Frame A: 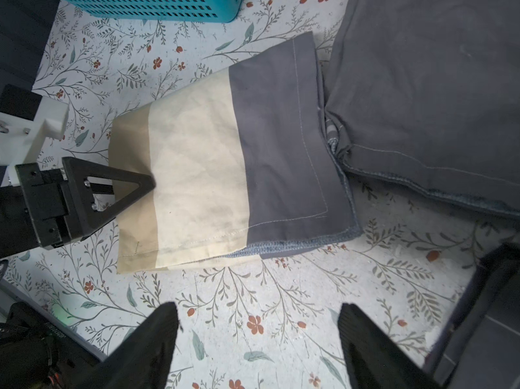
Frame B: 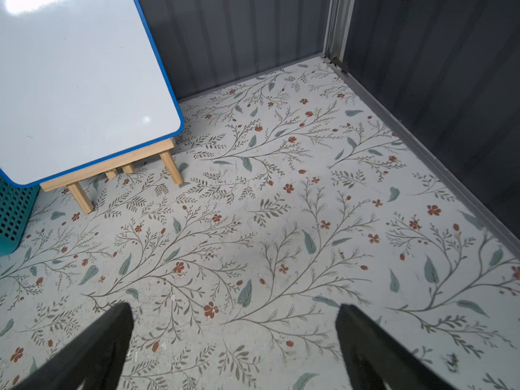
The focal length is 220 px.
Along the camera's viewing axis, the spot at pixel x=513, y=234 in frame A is 7 inches out.
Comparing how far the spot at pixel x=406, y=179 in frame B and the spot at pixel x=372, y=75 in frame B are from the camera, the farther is the spot at pixel x=372, y=75 in frame B.
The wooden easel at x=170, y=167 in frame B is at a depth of 15 inches.
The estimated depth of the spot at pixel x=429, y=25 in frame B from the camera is 14 inches.
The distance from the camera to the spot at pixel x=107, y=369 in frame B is 3 inches.
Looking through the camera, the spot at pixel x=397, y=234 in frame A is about 8 inches away.
